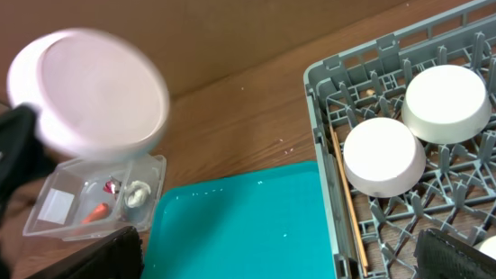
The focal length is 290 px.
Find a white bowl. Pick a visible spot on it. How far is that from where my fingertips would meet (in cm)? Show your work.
Where the fingertips would meet: at (278, 243), depth ≈ 9.5 cm
White bowl: at (446, 109), depth ≈ 39.0 cm
Ahead = object depth - fingertip depth = 39.0 - 9.5 = 29.5 cm
Right of the fingertips ≈ 22.5 cm
Down from the fingertips ≈ -7.1 cm
Total distance = √(ahead² + right² + down²) = √(29.5² + 22.5² + (-7.1)²) = 37.8 cm
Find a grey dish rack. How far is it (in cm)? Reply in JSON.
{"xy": [491, 191], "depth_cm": 38.7}
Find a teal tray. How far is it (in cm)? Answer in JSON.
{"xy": [238, 246], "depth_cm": 53.2}
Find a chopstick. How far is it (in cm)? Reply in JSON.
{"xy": [332, 132], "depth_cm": 53.4}
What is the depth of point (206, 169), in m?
0.665
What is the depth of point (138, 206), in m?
0.663
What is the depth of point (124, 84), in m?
0.373
